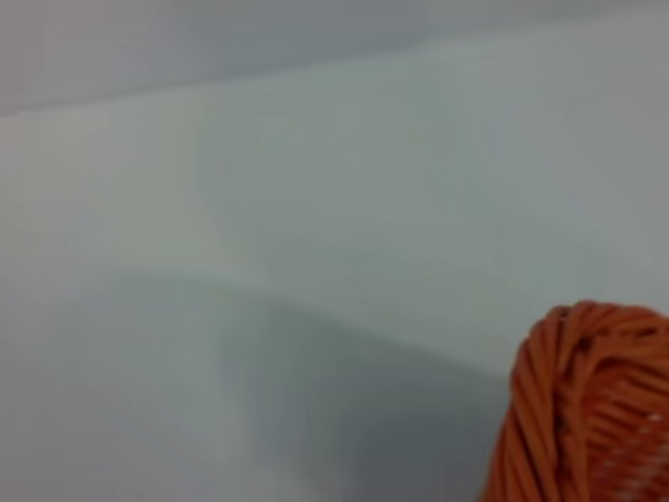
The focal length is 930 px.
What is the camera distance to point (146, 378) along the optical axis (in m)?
0.33

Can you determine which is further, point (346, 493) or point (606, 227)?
point (606, 227)

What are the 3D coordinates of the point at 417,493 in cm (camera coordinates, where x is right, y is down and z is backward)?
(2.9, 8.6, -33.0)

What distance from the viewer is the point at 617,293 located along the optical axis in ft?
1.32

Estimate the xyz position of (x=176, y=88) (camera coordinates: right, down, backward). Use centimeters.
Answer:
(-6.7, -6.9, -39.9)

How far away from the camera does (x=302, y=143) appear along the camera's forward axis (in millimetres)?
402

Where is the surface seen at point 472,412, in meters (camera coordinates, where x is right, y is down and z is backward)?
(0.052, 0.061, -0.354)

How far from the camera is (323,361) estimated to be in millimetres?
349

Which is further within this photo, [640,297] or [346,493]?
[640,297]

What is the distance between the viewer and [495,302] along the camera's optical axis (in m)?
0.38

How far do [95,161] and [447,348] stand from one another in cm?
15.8

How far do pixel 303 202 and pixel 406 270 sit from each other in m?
0.05

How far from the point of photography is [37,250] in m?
0.34

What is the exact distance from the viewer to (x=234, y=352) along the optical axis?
34.2 cm

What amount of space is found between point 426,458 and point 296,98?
0.17 meters

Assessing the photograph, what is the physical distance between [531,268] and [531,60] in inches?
4.76

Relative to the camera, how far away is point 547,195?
0.42m

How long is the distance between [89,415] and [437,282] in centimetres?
14.9

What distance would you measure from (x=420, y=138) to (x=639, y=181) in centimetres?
10.6

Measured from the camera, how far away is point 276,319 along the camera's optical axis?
13.92 inches
